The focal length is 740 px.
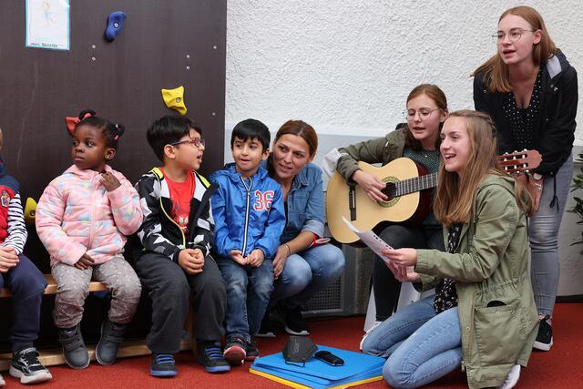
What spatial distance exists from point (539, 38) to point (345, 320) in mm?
1603

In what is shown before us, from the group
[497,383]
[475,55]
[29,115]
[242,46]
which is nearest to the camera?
[497,383]

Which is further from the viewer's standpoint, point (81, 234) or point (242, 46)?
point (242, 46)

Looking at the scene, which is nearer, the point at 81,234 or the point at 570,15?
the point at 81,234

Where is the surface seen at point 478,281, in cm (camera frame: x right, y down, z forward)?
(63, 29, 249)

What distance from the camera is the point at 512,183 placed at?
2.55 m

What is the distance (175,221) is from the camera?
9.43 ft

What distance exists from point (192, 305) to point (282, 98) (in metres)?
1.26

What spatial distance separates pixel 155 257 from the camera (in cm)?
279

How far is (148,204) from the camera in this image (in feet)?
9.33

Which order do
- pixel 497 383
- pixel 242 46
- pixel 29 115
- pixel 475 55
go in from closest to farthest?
pixel 497 383
pixel 29 115
pixel 242 46
pixel 475 55

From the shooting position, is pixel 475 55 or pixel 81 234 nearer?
pixel 81 234

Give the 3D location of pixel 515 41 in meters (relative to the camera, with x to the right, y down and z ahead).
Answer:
(0.90, -0.62, 2.99)

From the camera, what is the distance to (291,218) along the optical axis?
3242 mm

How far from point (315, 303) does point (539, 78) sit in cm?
149

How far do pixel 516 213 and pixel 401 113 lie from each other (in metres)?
1.65

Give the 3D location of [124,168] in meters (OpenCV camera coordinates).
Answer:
(-0.70, -0.11, 3.09)

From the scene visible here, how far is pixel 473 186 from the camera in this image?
2.53 m

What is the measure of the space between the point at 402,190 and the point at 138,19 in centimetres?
133

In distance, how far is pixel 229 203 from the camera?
119 inches

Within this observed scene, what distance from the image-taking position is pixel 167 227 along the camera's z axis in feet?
9.43

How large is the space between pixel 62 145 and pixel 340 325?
1528 mm

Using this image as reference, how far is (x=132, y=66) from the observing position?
3.08m
